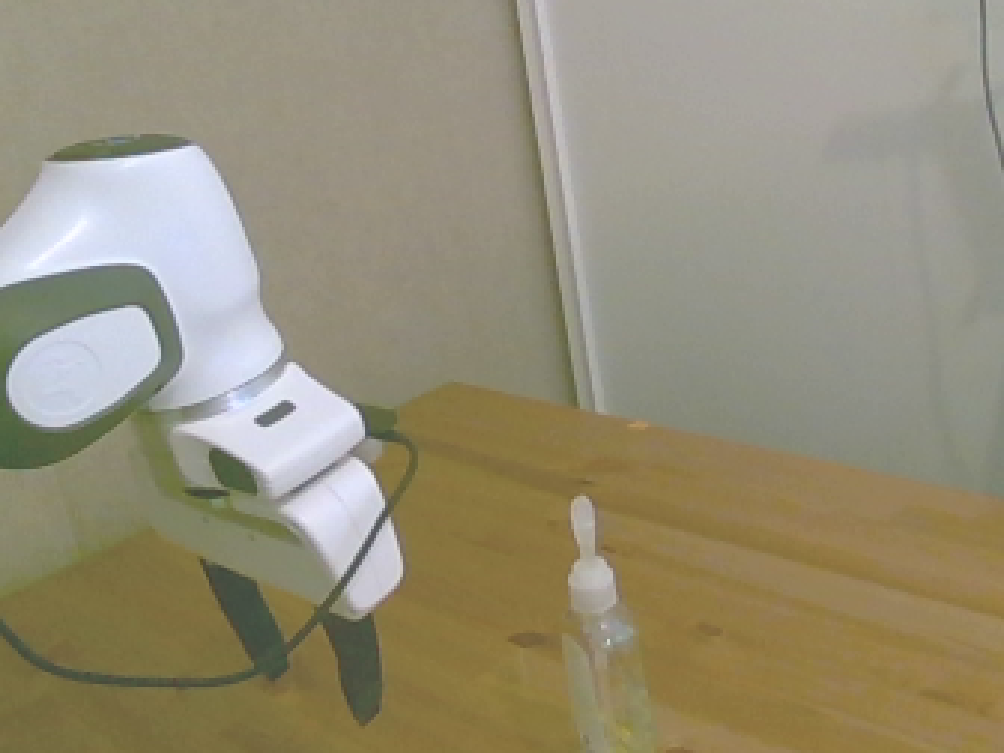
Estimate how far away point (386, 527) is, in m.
0.614
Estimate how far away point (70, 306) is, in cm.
51.9
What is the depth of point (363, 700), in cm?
67.2
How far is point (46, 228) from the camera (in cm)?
54.0
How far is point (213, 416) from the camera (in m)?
0.599
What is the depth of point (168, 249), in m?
0.570
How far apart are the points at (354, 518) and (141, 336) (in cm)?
13.9
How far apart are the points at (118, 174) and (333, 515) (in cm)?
19.5
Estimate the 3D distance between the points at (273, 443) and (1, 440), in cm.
12.2
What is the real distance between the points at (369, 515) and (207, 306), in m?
0.133
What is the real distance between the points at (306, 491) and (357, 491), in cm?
2.6
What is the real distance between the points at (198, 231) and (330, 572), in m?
0.182
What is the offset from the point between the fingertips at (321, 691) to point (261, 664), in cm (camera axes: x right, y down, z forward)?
-4.0, -1.2, 1.2
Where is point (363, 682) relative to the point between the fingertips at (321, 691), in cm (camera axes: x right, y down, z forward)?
3.5, -2.1, -4.3
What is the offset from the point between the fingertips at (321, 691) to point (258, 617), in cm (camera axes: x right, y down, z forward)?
-4.0, -4.2, 0.8
